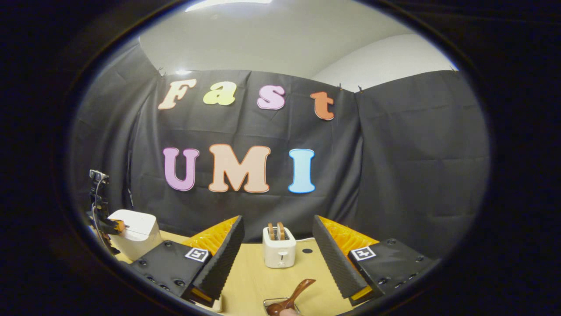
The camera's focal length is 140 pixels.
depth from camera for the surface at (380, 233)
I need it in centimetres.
From the lens, the surface at (380, 233) is about 64.6 centimeters away.
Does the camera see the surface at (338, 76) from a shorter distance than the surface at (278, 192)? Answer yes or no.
no
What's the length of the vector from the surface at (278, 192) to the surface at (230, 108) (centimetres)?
Straight-line distance, the surface at (278, 192) to the surface at (230, 108): 67.6 centimeters.
